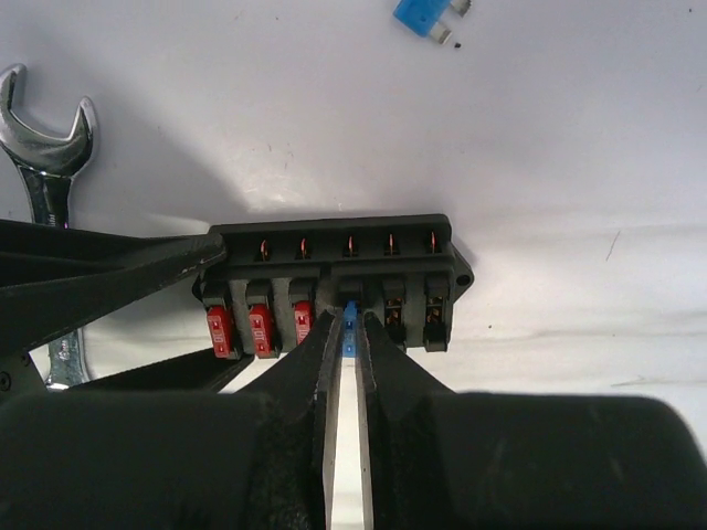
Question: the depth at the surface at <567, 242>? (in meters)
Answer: Somewhere near 0.175 m.

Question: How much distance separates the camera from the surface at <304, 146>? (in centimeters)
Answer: Roughly 15.6 cm.

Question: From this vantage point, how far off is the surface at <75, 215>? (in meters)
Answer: Approximately 0.169 m.

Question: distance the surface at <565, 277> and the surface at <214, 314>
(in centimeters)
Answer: It comes to 14.2 cm.

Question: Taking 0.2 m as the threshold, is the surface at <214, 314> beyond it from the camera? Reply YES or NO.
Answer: NO

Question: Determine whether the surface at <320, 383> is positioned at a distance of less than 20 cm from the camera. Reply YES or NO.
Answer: YES

